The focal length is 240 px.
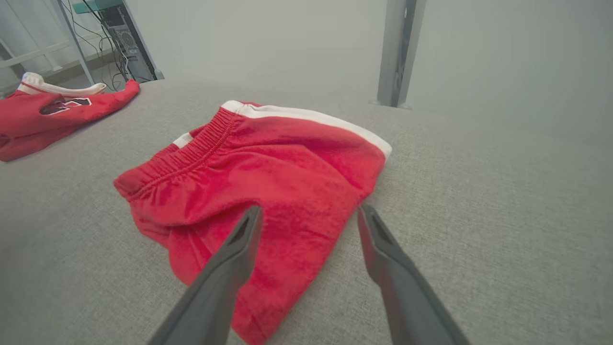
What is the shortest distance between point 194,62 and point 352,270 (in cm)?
102.7

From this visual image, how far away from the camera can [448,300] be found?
0.430ft

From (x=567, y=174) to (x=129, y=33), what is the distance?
1.90 metres

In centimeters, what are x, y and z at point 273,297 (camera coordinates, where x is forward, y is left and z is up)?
(12.0, 1.7, -5.4)

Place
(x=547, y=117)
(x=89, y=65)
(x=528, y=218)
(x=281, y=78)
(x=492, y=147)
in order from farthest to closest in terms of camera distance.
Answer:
(x=89, y=65) > (x=281, y=78) > (x=547, y=117) > (x=492, y=147) > (x=528, y=218)

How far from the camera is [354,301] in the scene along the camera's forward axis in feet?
0.45

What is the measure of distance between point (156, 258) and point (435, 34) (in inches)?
23.86

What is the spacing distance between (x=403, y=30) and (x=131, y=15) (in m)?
1.04

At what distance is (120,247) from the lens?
7.17 inches

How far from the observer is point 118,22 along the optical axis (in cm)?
129.0

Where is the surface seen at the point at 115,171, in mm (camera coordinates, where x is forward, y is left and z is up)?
(251, 205, 21)

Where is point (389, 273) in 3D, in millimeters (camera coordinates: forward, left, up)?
(73, -26, -26)

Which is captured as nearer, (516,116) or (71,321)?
(71,321)

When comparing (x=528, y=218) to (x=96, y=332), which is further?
(x=528, y=218)

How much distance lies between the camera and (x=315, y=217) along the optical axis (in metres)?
0.14

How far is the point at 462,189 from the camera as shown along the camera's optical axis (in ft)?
0.63

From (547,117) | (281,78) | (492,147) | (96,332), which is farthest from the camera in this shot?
(281,78)

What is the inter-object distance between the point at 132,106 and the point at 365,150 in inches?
16.41

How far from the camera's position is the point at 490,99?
49.1 cm

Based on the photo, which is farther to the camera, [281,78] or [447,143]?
[281,78]

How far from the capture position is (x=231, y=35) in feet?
2.38

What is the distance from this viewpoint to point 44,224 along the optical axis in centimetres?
21.0

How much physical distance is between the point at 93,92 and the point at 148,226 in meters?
0.46
